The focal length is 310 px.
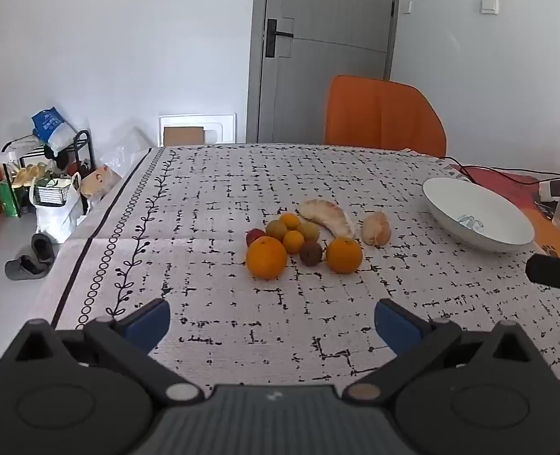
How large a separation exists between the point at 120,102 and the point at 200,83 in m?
0.515

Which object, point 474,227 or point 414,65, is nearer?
point 474,227

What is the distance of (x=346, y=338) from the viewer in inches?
9.91

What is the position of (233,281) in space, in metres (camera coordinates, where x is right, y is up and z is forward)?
(-0.046, -0.054, 0.302)

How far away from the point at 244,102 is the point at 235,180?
1.427m

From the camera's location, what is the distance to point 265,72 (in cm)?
166.6

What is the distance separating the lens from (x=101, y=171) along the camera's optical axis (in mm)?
1610

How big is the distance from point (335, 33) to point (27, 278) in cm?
219.9

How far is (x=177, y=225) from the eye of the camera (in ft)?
1.217

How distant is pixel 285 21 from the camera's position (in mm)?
1508

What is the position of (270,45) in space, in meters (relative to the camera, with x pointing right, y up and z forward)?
(-0.051, 1.051, 1.578)

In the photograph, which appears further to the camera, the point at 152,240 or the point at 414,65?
the point at 414,65

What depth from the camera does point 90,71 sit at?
57.07 inches

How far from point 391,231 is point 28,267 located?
1640 mm

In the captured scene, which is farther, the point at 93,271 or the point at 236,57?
the point at 236,57

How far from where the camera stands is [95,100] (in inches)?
61.28

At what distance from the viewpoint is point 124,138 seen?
1.549 meters

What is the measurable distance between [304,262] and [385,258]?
104 mm

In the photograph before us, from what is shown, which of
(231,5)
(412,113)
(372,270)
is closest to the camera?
(372,270)

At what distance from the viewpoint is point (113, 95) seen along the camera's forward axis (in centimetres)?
156.8

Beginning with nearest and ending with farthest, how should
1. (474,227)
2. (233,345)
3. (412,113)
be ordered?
(233,345) < (474,227) < (412,113)

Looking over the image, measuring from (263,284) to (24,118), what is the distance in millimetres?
2209

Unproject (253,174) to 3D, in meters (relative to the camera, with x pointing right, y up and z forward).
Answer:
(-0.044, 0.090, 0.522)
